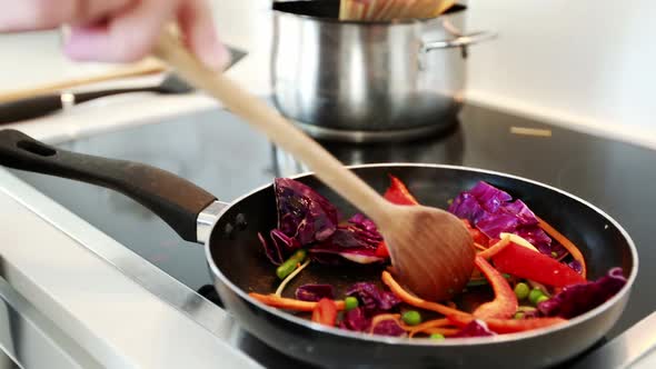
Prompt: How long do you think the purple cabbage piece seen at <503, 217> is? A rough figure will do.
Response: 3 inches

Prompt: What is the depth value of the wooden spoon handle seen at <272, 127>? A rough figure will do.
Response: 23 inches

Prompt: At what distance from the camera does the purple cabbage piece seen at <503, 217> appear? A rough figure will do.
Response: 29 inches

